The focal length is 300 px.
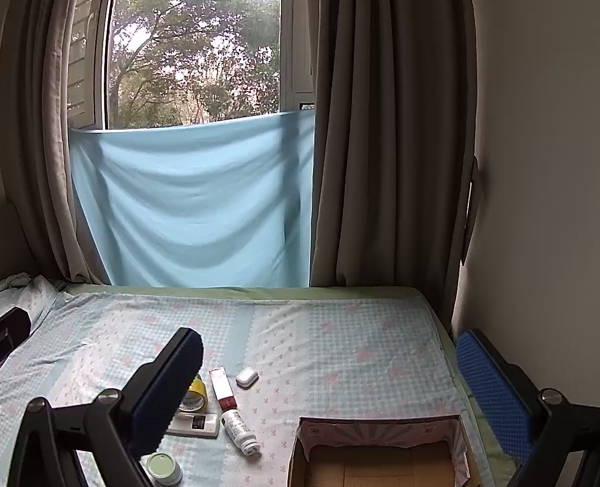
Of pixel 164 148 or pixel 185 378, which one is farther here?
pixel 164 148

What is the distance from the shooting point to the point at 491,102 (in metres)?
0.740

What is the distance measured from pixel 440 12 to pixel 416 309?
1022 mm

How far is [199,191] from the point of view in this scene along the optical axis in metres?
1.223

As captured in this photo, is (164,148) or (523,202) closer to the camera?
(523,202)

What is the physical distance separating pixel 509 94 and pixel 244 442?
1.111 m

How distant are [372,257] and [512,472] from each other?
0.869 m

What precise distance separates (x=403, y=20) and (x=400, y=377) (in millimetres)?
1072

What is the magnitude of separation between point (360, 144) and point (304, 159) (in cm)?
30.8

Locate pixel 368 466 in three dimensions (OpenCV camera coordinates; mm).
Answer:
(125, 447, 471)

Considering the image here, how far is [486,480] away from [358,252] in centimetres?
85.1

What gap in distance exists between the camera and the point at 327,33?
79.5 centimetres

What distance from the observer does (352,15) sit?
748 mm

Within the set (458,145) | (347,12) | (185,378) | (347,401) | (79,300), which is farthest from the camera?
(79,300)

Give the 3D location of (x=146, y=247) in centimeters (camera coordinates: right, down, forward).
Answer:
(-74.2, 1.7, 132.7)

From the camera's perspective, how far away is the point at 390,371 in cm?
71.0

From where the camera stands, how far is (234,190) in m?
1.219

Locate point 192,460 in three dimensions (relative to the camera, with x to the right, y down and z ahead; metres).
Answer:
(-0.243, 0.463, 0.497)

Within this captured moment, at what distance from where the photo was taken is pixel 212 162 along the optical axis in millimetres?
1178

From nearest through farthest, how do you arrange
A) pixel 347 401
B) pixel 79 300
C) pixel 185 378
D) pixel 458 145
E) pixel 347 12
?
pixel 185 378 → pixel 347 401 → pixel 347 12 → pixel 458 145 → pixel 79 300

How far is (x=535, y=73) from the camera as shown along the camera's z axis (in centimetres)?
49.5

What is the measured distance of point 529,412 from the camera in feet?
0.180

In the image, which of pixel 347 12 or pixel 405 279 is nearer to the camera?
pixel 347 12
